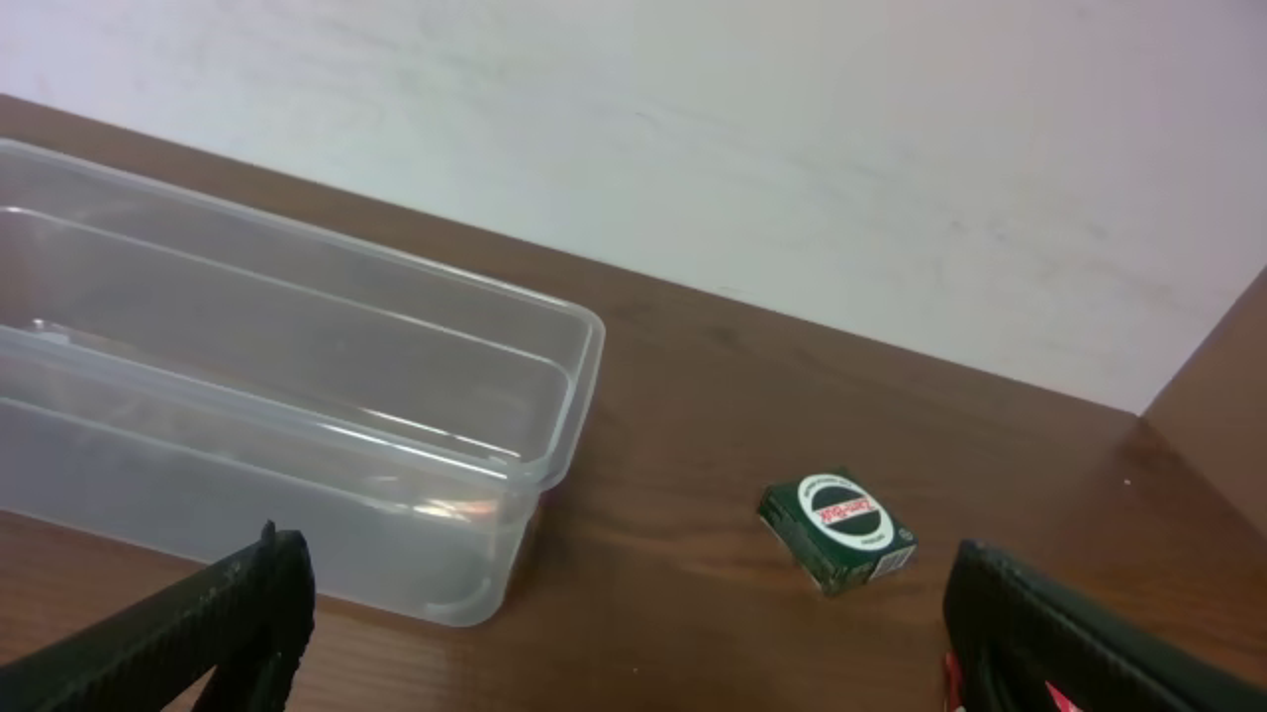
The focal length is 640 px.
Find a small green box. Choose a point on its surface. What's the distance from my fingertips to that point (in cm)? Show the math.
Where the fingertips would meet: pixel (626, 588), depth ≈ 9.5 cm
Small green box: pixel (852, 544), depth ≈ 33.6 cm
Ahead = object depth - fingertip depth = 33.6 - 9.5 = 24.1 cm
Right of the fingertips ≈ 11.8 cm
Down from the fingertips ≈ 6.6 cm
Distance = √(ahead² + right² + down²) = √(24.1² + 11.8² + 6.6²) = 27.6 cm
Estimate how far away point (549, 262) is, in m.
0.586
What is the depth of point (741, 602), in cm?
31.6
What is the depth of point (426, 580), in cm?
24.5
